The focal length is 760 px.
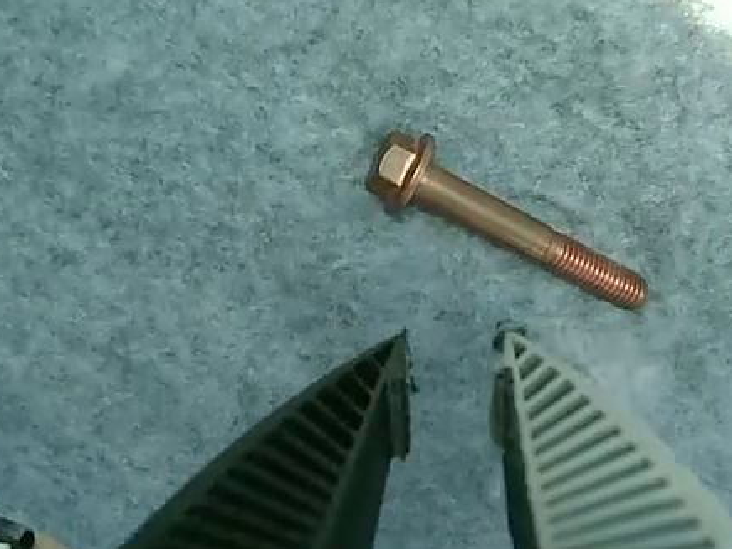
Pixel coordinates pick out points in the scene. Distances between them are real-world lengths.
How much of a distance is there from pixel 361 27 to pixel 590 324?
95 mm

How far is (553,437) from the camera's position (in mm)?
99

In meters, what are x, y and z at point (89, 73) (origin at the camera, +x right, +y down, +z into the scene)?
(-0.064, -0.047, 0.181)

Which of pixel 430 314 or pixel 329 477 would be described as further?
pixel 430 314

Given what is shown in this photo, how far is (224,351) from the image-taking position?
0.214 meters

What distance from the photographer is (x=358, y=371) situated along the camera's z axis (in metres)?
0.126

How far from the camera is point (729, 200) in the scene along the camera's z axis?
0.174 m

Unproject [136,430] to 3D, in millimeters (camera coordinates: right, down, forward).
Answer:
(-66, 45, 231)

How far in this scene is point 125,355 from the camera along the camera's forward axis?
0.218 m

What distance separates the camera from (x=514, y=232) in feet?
0.588

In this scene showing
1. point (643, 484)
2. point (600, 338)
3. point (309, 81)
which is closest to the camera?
point (643, 484)

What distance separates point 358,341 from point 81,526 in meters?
0.116

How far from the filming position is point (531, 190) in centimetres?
18.0

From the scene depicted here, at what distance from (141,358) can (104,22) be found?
0.091 metres

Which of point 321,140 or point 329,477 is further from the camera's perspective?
point 321,140

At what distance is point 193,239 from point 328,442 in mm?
103

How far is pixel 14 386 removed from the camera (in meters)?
0.228

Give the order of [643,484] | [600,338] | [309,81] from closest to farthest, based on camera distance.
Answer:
[643,484] < [309,81] < [600,338]

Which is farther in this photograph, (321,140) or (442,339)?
(442,339)

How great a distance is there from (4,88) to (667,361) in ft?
0.586

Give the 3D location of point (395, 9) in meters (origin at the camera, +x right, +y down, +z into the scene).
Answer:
(0.006, -0.058, 0.165)

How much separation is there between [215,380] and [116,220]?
52mm

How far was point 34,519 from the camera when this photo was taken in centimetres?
25.3
